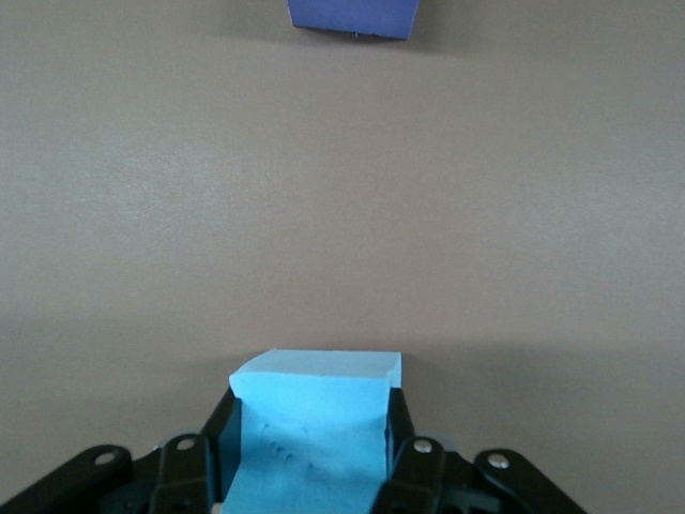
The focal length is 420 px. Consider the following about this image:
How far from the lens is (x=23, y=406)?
7.64 inches

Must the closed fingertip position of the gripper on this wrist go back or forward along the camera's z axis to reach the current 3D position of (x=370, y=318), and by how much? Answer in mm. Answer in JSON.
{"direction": "forward", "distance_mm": 34}

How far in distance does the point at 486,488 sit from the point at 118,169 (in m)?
0.201

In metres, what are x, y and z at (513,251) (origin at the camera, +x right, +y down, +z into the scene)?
(0.081, -0.004, 0.200)

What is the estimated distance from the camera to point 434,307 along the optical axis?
0.198 metres

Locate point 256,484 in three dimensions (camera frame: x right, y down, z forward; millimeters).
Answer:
(-29, 75, 136)

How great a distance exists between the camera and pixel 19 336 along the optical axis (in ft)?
0.641

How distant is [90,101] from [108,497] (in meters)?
0.180

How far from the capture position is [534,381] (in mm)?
197

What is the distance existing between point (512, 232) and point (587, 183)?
4.5 cm

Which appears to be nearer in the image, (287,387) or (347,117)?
(287,387)

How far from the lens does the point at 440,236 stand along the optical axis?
0.200 metres

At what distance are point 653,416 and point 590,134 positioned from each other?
140 millimetres

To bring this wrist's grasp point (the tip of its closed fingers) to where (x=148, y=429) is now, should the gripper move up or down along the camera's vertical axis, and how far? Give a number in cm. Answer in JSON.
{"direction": "down", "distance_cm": 2.1}

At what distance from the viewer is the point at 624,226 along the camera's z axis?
0.201 metres

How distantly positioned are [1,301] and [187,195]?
102 mm

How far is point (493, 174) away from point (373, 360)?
0.107 meters

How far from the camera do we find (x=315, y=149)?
20.0 centimetres

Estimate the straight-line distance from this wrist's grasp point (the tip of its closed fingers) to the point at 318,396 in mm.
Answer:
31

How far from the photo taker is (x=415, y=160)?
20.1 centimetres

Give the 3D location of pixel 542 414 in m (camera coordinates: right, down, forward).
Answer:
(0.094, 0.075, 0.197)

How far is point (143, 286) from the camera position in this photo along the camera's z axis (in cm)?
19.7

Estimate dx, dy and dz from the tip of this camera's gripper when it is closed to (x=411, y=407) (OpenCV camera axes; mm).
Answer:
(42, 11, 33)

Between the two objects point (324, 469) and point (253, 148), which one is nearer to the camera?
point (324, 469)

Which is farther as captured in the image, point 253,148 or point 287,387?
point 253,148
